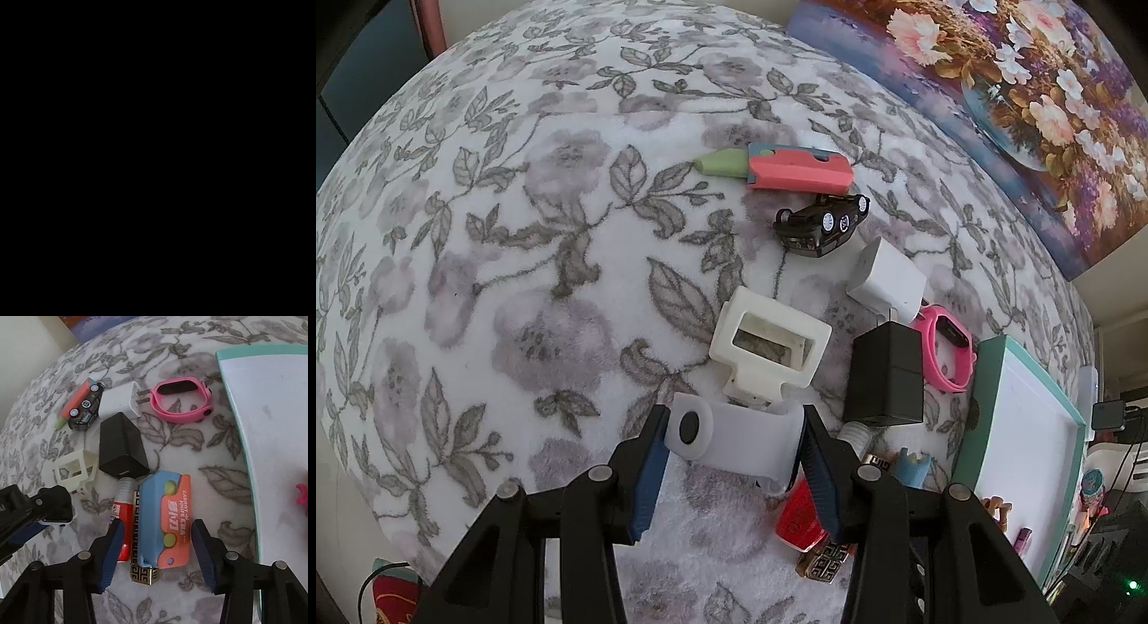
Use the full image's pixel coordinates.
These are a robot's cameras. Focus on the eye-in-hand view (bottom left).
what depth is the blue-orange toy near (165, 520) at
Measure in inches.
4.4 in

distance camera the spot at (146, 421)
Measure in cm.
17.7 cm

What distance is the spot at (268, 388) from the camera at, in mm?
127 mm

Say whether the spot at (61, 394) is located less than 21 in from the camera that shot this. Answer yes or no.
yes

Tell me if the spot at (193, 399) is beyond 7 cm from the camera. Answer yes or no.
yes

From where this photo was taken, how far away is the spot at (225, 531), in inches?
4.6 in

